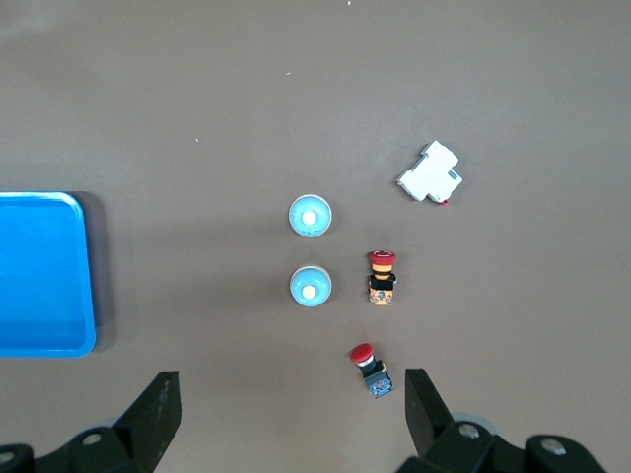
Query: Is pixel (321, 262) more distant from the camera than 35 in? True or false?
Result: False
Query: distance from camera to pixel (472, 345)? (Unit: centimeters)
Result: Approx. 59.9 cm
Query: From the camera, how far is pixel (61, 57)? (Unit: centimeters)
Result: Approx. 56.3 cm
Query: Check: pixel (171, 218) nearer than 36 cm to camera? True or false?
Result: False
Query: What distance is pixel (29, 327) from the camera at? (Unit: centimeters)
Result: Approx. 63.1 cm
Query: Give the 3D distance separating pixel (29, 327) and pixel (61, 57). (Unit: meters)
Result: Approx. 0.436 m
